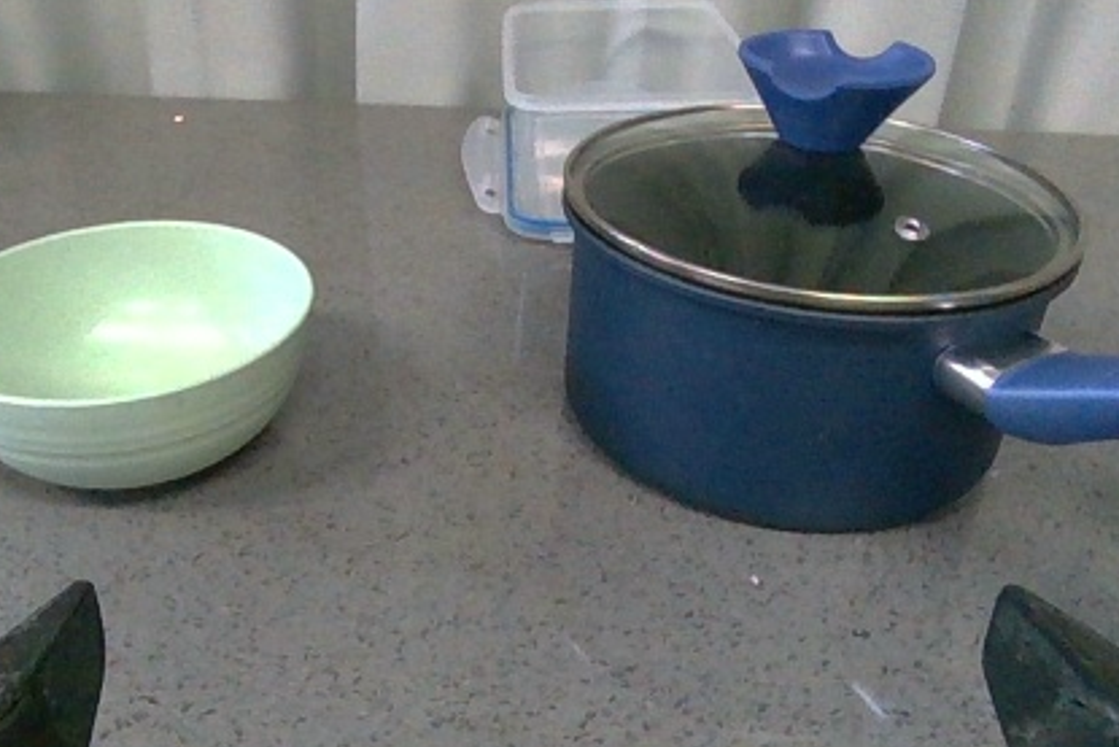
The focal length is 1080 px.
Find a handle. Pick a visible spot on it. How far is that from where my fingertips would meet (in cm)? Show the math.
Where the fingertips would meet: pixel (519, 613), depth: about 10.0 cm
Handle: pixel (826, 95), depth: about 32.4 cm
Ahead = object depth - fingertip depth = 32.4 - 10.0 = 22.4 cm
Right of the fingertips: about 11.1 cm
Down from the fingertips: about -10.6 cm
Straight-line distance = sqrt(ahead^2 + right^2 + down^2) = sqrt(22.4^2 + 11.1^2 + (-10.6)^2) = 27.2 cm
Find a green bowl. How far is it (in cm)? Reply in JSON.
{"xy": [114, 357], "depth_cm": 41.8}
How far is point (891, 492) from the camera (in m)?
0.334
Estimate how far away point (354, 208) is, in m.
0.583
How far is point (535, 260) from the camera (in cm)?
52.3
